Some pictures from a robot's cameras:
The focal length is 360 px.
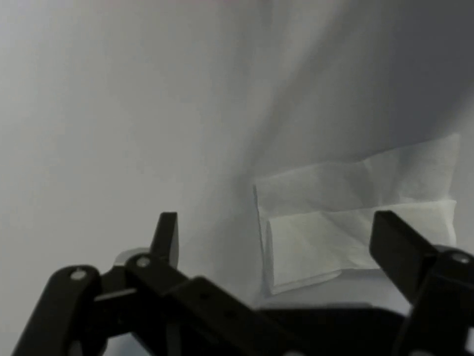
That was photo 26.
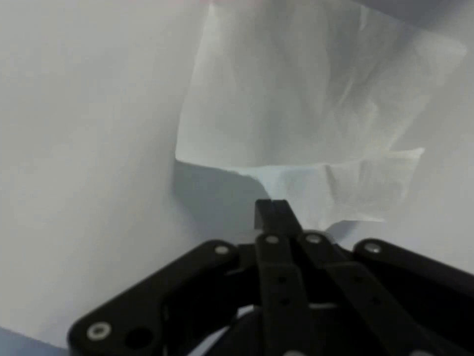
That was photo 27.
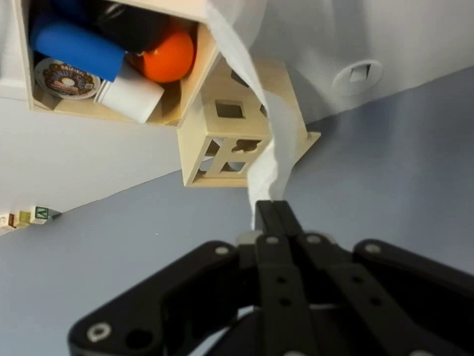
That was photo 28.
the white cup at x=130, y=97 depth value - 282 mm
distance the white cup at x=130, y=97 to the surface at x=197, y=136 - 195 mm
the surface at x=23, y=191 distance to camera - 737 mm
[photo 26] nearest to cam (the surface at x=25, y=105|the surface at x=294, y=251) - The surface at x=25, y=105
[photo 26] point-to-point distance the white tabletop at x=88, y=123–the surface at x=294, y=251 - 208 mm
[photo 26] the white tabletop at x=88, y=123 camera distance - 249 mm
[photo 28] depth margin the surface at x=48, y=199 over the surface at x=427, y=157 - 179 mm
